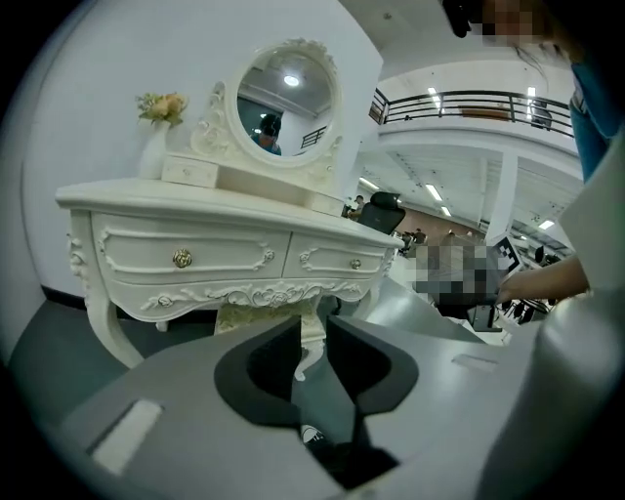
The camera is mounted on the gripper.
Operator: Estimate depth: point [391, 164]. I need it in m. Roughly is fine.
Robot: approx. 3.3 m
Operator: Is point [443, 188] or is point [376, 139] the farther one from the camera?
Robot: point [443, 188]
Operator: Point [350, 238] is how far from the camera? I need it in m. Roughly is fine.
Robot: approx. 0.4 m
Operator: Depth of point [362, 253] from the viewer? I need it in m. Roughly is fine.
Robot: approx. 0.4 m
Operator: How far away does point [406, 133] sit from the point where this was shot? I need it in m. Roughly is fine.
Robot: approx. 2.0 m
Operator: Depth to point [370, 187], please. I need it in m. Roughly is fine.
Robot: approx. 4.6 m
